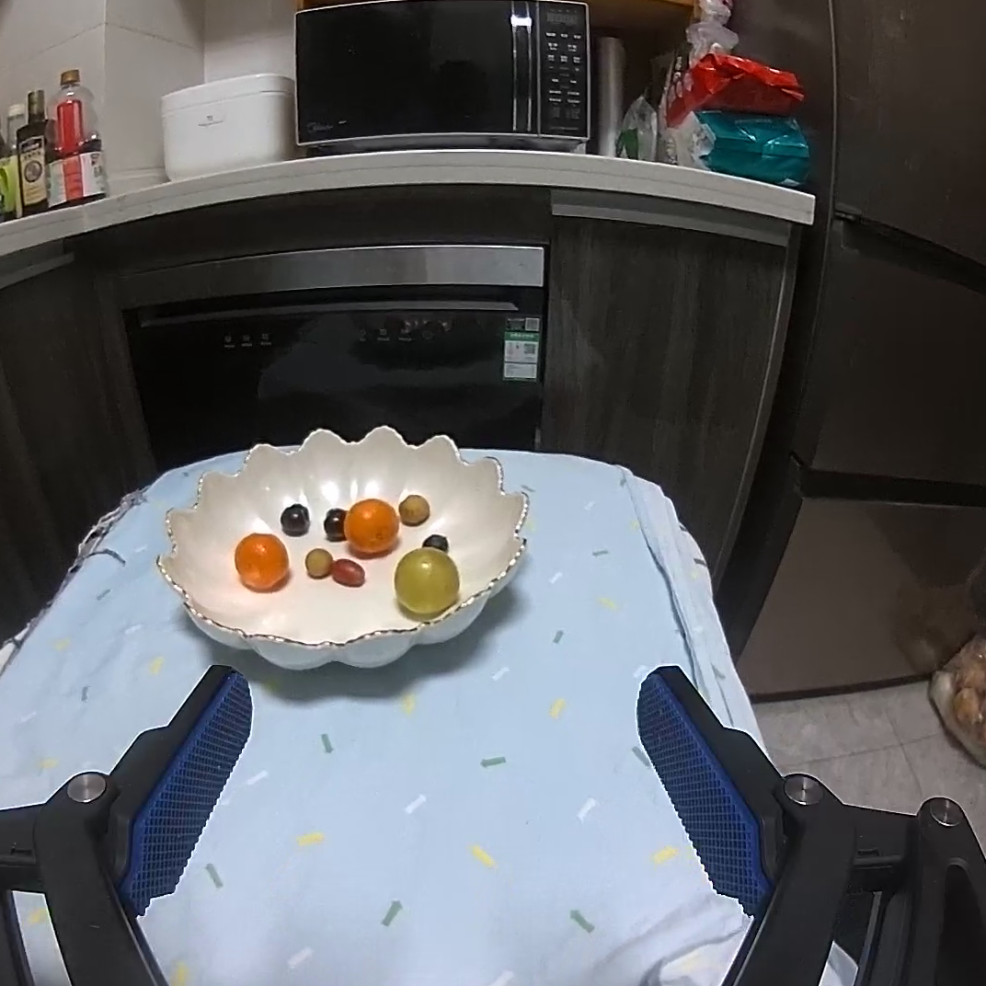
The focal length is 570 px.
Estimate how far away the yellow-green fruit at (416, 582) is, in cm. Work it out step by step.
True size ~ 4.6 cm
Edge pixels: (394, 582), (458, 582)
Size in the image = 458 - 394 = 64 px
Depth = focal length * true size / size in the image = 570 * 4.6 / 64 = 41.0 cm
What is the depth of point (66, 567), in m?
0.65
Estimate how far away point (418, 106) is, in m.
0.68
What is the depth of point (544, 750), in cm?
31.6
